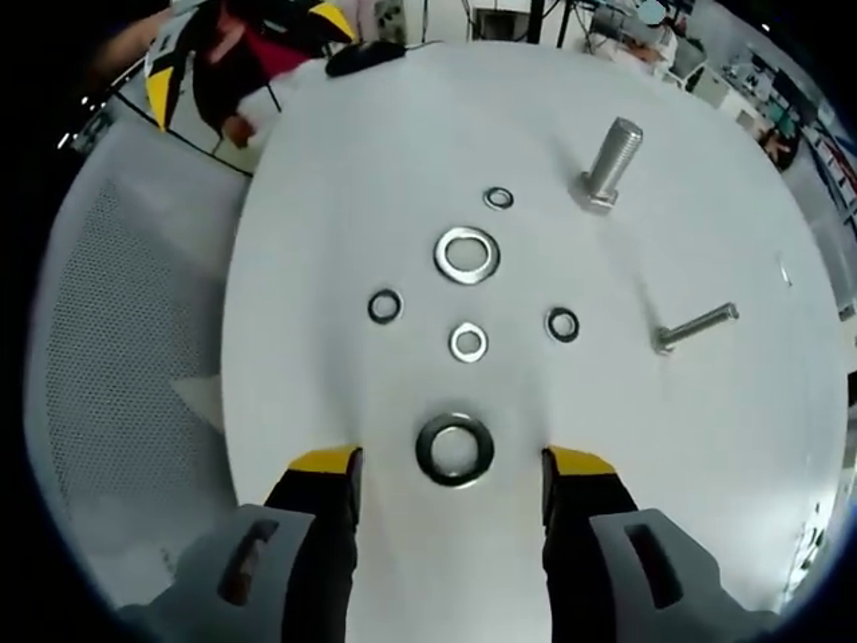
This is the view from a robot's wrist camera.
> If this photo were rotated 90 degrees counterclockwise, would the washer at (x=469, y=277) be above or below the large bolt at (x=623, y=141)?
below
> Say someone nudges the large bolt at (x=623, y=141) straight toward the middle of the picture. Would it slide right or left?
left
